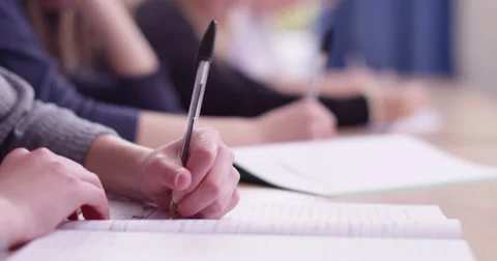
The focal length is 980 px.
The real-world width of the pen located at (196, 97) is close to 0.3 inches.
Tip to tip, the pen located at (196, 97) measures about 5.5 inches.
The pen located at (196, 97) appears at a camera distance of 26.9 inches.
